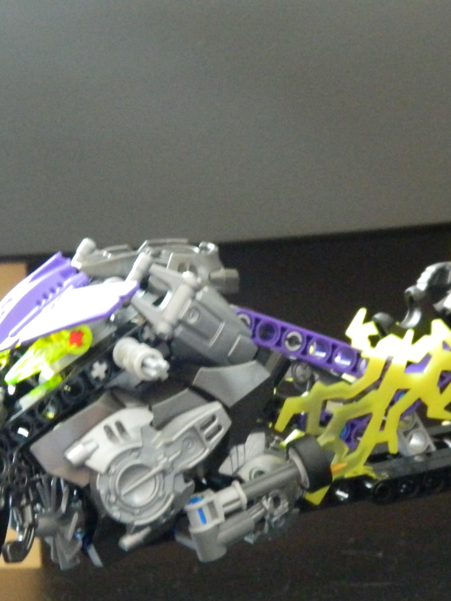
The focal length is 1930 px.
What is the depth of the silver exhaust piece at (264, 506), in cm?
48.5
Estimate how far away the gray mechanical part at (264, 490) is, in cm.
48.5
